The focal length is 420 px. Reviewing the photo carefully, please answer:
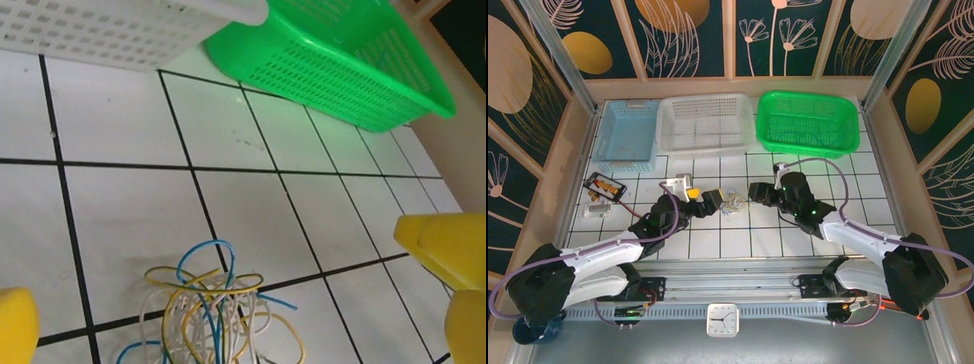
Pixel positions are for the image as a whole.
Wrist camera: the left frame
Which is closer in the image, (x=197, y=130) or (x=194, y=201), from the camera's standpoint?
(x=194, y=201)

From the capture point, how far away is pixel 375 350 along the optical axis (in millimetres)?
343

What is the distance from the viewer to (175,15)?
0.848 ft

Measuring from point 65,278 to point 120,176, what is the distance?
0.258 ft

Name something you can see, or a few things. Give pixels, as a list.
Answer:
- cables (205, 329)

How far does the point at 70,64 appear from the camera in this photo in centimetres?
29.4

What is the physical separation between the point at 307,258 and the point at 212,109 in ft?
0.505

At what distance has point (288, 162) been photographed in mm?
407

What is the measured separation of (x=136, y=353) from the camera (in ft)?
0.726

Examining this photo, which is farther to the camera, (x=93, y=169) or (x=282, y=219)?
(x=282, y=219)

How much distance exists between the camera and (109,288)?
0.229m

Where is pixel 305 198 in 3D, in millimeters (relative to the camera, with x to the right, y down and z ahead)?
(58, 16, 393)

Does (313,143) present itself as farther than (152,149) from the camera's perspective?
Yes

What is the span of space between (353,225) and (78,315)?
11.25 inches

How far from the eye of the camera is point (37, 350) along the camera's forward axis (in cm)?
19.3

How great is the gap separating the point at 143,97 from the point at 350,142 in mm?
287

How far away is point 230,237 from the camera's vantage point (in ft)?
1.008

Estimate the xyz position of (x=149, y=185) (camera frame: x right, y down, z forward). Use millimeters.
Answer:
(-64, 2, 284)
